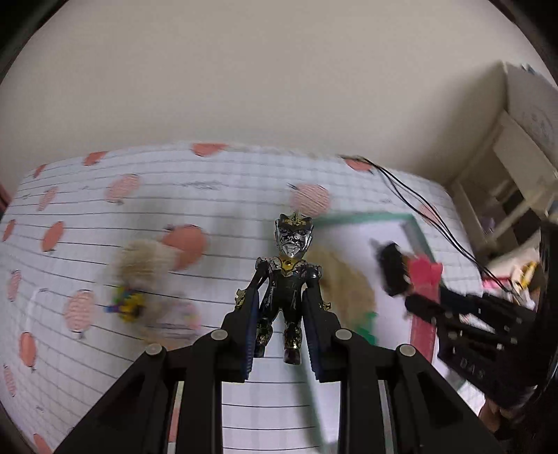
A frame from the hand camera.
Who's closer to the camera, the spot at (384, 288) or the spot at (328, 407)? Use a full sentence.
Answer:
Of the spot at (384, 288) and the spot at (328, 407), the one in front from the camera's view is the spot at (328, 407).
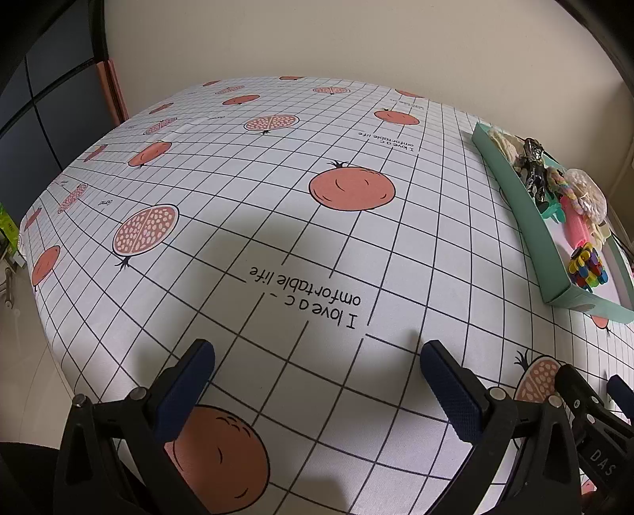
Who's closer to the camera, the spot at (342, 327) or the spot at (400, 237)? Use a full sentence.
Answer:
Of the spot at (342, 327) and the spot at (400, 237), the one in front from the camera's view is the spot at (342, 327).
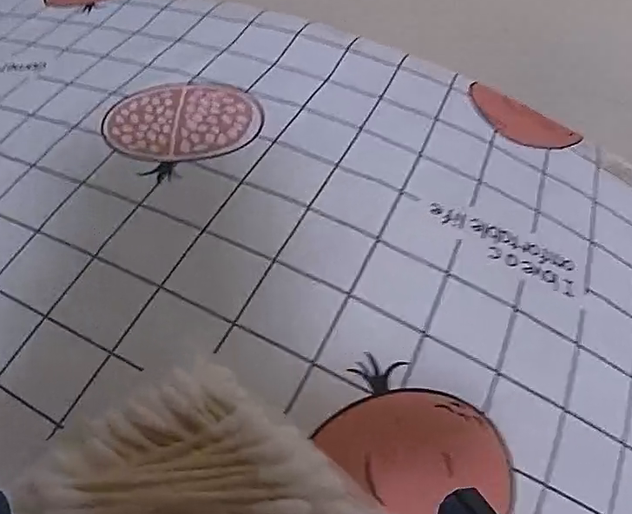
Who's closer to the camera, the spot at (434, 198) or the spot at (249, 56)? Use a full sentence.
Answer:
Of the spot at (434, 198) and the spot at (249, 56), the one in front from the camera's view is the spot at (434, 198).
